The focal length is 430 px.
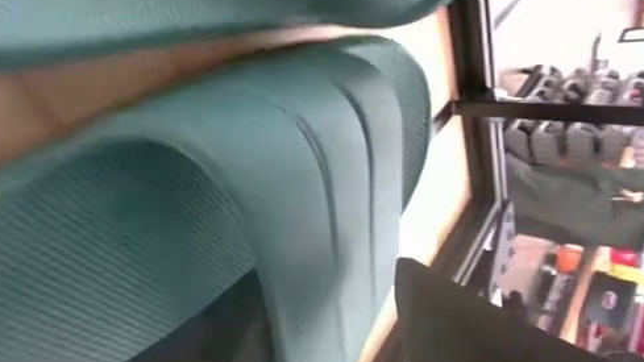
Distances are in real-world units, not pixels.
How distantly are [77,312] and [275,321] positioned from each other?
0.048 m

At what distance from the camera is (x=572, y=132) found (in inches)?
91.90

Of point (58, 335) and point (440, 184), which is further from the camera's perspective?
point (440, 184)

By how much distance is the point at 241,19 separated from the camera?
119 millimetres

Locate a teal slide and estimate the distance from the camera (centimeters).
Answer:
(149,223), 10.5 centimeters

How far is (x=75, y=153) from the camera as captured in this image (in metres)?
0.091

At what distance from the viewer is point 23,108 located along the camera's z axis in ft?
0.327

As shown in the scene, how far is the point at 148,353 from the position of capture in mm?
59

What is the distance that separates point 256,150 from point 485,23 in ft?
0.763

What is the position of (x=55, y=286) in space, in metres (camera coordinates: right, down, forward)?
(-0.059, 0.023, 0.091)

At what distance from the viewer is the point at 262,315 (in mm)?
76

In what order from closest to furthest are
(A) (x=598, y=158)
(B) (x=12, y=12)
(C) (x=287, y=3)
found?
(B) (x=12, y=12), (C) (x=287, y=3), (A) (x=598, y=158)

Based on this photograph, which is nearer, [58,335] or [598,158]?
[58,335]

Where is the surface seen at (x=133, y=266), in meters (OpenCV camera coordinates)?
(-0.047, 0.021, 0.104)

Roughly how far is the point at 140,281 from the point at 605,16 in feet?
17.758

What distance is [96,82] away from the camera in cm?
11.2

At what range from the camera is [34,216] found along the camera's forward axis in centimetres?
8.7
